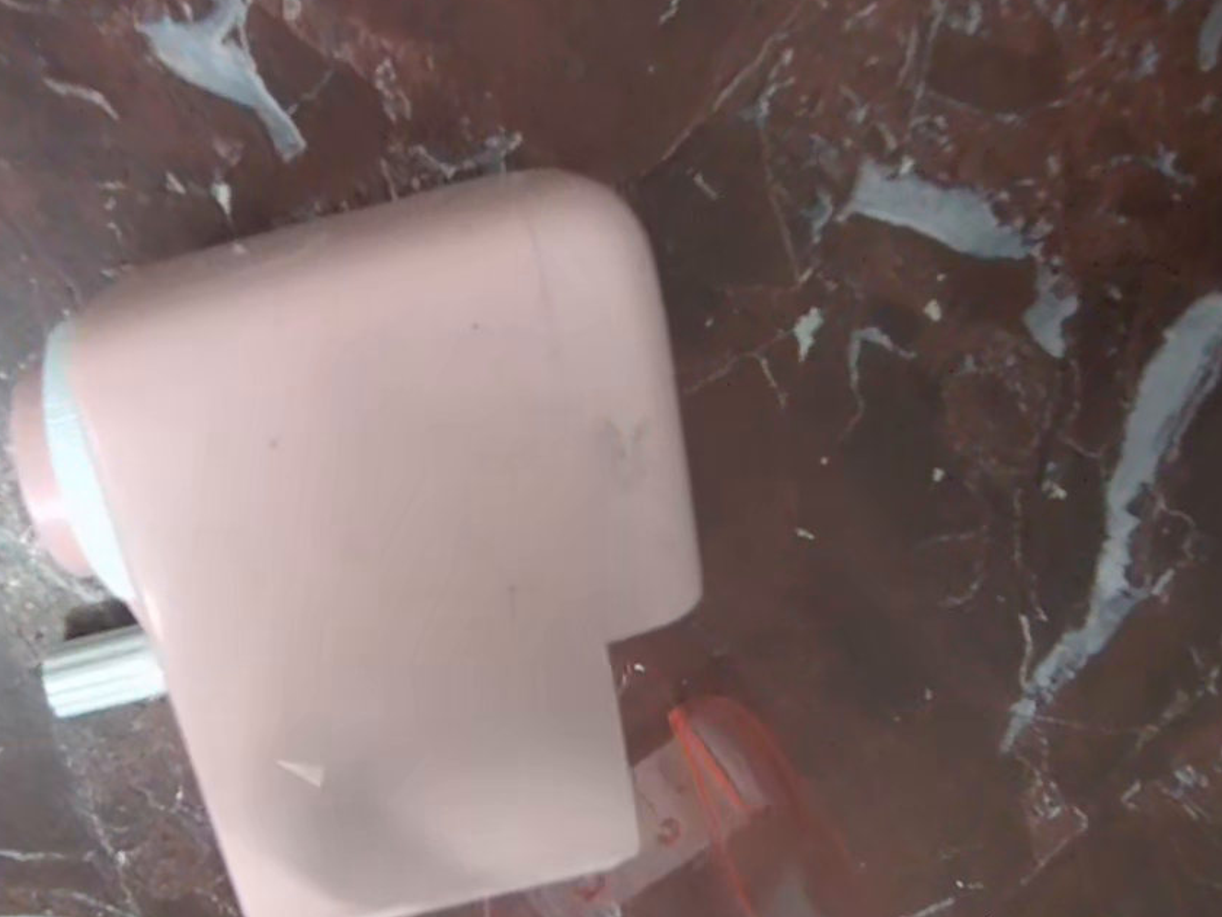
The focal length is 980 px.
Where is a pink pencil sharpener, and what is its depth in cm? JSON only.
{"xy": [376, 545], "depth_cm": 10.6}
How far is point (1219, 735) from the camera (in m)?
0.201
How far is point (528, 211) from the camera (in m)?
0.103
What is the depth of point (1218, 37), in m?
0.156
